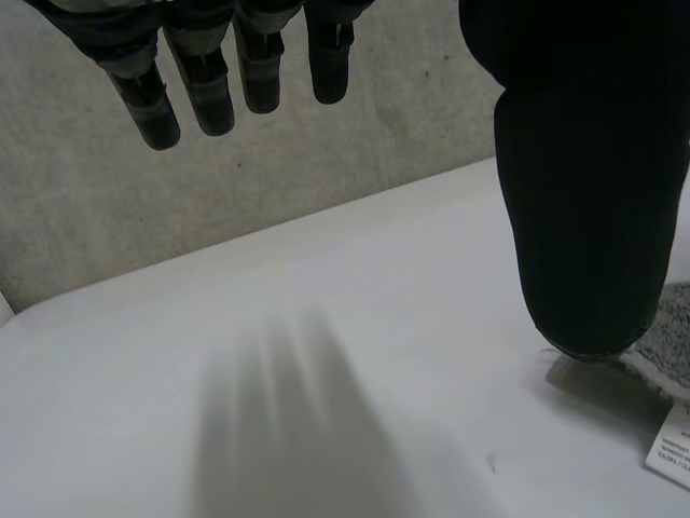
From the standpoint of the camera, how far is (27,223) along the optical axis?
561mm

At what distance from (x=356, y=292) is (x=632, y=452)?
0.222 metres

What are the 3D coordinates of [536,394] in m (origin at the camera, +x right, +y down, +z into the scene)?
(0.090, 0.063, 0.200)

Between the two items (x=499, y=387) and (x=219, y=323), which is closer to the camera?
(x=499, y=387)

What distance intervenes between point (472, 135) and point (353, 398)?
574 millimetres

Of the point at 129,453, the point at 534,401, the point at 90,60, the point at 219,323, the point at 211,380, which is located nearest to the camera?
the point at 534,401

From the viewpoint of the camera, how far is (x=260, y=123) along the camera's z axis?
0.600m

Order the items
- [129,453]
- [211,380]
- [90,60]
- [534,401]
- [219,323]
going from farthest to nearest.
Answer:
[90,60] → [219,323] → [211,380] → [129,453] → [534,401]

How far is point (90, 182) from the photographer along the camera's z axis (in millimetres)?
566

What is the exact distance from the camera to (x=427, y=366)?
0.241m

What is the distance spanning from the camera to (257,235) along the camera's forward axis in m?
0.614

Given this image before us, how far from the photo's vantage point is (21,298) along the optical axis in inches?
22.97

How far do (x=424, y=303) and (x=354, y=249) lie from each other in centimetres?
15.9

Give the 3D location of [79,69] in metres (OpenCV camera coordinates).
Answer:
(-0.335, -0.242, 0.526)

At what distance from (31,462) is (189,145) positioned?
435 millimetres

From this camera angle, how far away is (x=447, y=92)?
656 mm

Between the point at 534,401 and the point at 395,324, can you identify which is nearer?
the point at 534,401

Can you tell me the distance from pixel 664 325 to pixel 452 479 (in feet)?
0.368

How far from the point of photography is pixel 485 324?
0.264 metres

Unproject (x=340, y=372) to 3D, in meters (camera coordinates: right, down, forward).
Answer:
(-0.004, 0.067, 0.257)

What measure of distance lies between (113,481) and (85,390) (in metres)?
0.126

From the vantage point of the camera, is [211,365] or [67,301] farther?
[67,301]

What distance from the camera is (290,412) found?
23.5 cm
